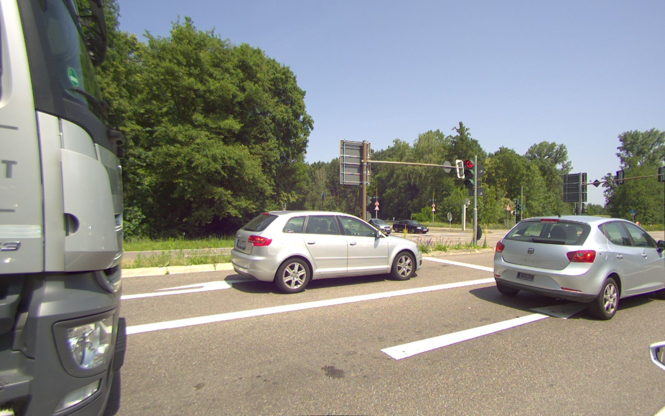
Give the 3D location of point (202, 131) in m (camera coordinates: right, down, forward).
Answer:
(-8.09, -4.61, 20.75)

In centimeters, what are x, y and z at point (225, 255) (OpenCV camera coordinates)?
(-270, 107, 838)

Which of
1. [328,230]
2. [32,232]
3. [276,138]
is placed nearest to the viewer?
[32,232]

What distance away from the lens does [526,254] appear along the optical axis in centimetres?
534

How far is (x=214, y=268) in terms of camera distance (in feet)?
25.7

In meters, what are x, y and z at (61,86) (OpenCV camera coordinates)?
(-1.26, -0.55, 1.57)

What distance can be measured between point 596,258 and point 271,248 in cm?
493

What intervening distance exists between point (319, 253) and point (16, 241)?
4.96 metres

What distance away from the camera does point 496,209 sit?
5833 cm

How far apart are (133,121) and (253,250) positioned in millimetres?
22199

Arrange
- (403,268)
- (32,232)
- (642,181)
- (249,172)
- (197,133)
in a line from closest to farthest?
(32,232)
(403,268)
(197,133)
(249,172)
(642,181)

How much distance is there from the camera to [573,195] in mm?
38712

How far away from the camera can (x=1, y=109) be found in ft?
50.9

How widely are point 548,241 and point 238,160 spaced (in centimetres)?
2018

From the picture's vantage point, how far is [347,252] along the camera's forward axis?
658 centimetres

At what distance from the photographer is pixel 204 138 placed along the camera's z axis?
66.6ft

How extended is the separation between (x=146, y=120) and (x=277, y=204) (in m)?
14.2

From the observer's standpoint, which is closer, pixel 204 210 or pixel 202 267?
pixel 202 267

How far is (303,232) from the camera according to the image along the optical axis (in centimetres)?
609

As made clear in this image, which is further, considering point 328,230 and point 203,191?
point 203,191

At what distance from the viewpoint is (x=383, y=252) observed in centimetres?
702

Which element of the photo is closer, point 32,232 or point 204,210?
point 32,232

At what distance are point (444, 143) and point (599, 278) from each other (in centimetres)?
7492
